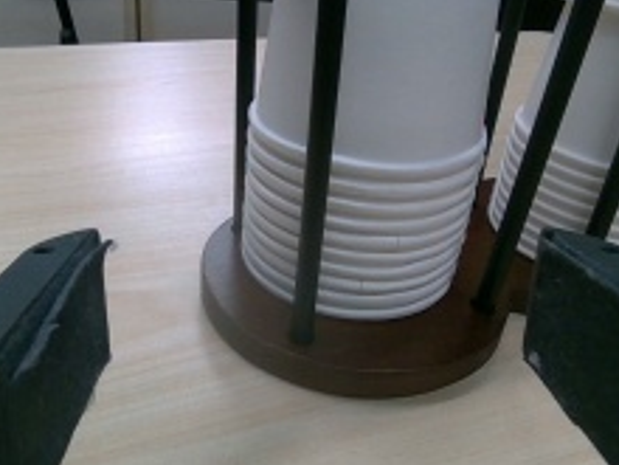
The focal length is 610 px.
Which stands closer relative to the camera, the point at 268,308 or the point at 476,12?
the point at 476,12

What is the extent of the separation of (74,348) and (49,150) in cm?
25.4

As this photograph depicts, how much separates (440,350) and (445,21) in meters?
0.09

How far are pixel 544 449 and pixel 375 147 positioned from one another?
95 mm

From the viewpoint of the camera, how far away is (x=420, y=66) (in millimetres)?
159

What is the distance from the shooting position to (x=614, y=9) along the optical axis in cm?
19.4

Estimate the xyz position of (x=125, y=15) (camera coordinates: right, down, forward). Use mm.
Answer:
(-454, -532, 1459)

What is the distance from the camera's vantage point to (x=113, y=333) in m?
0.19

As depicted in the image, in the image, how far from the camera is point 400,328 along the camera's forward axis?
7.62 inches

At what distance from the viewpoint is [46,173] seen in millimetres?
283

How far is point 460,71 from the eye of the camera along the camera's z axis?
165 mm

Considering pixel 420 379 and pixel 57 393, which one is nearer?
pixel 57 393

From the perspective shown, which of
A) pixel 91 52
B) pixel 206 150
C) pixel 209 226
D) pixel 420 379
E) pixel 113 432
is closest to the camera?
pixel 113 432

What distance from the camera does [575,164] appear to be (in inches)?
8.39

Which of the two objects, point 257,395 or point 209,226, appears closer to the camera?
point 257,395

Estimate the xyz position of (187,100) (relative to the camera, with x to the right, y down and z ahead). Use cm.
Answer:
(-8.0, -8.6, 39.1)

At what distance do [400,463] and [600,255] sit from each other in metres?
0.09

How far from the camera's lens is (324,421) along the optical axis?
6.84 inches

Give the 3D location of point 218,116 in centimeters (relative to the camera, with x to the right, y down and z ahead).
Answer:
(-5.7, -7.1, 37.0)

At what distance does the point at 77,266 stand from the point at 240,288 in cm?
11.8

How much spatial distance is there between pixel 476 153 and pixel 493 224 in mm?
80

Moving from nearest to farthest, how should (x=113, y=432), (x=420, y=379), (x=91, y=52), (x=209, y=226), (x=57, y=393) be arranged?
(x=57, y=393) → (x=113, y=432) → (x=420, y=379) → (x=209, y=226) → (x=91, y=52)

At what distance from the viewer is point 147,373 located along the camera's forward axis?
0.18 m
